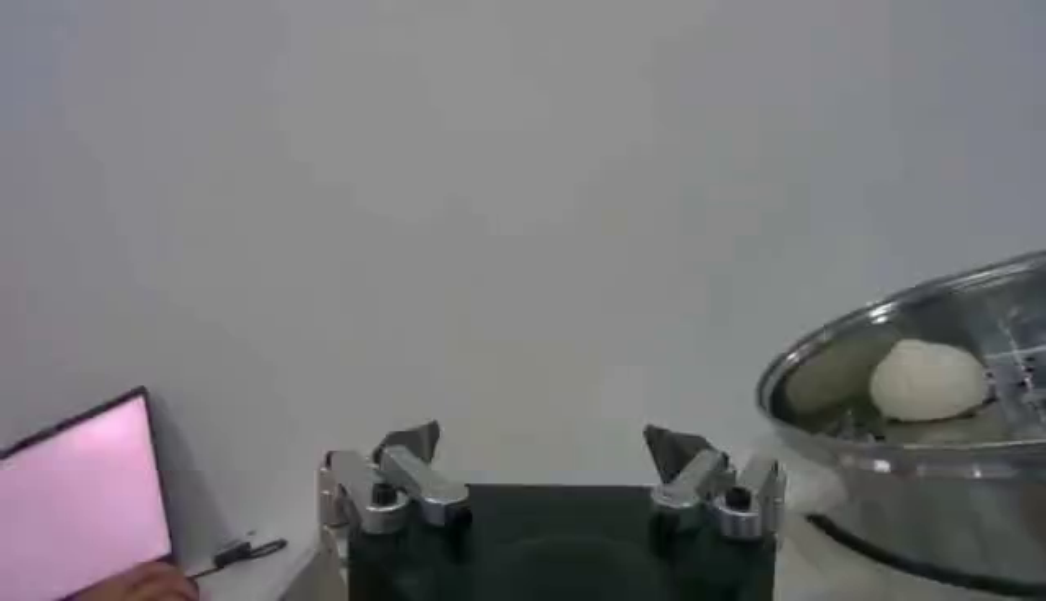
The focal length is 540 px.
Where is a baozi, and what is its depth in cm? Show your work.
Pixel: (929, 379)
Opposite edges: (929, 342), (929, 420)
Span in pixels = 420 - 342 = 78 px
Actual span ≈ 5.9 cm
Depth = focal length × actual span / span in pixels = 540 × 5.9 / 78 = 40.8 cm
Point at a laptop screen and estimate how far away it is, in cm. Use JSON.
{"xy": [82, 508], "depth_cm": 72.8}
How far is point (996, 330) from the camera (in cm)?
41.8
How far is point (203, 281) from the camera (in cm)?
71.1
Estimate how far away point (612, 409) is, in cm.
65.9
